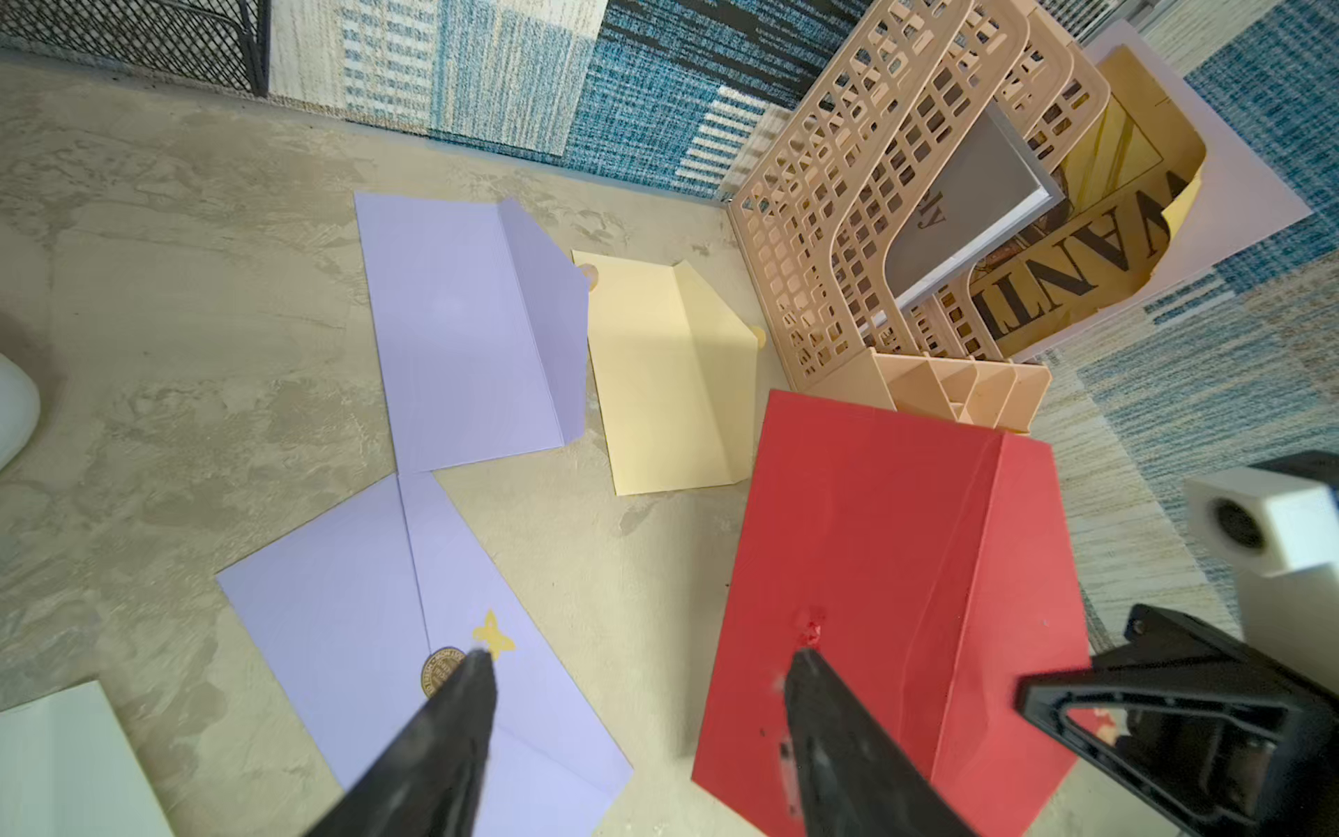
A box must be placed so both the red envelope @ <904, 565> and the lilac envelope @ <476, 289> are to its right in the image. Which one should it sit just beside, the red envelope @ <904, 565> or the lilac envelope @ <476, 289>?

The lilac envelope.

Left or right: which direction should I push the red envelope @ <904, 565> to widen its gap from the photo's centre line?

Right.

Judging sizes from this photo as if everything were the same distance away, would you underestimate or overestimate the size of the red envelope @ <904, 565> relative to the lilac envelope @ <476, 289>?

Overestimate.

